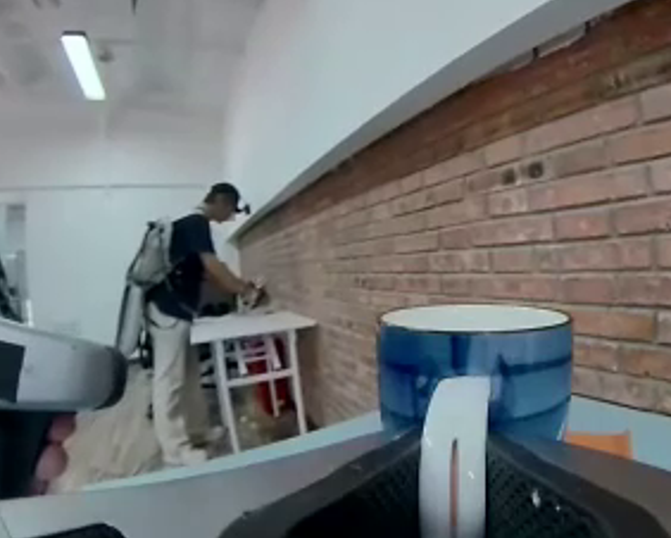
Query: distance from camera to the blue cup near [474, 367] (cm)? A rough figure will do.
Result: The depth is 11 centimeters.
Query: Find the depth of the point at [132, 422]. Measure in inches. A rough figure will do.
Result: 105 inches.
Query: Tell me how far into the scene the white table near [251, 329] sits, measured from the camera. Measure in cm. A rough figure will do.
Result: It's about 186 centimeters away.
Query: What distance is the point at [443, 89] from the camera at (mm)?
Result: The depth is 712 millimeters.
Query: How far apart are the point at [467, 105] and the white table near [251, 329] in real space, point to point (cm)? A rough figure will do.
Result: Somewhere around 149 centimeters.
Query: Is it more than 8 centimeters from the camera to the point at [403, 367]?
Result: yes
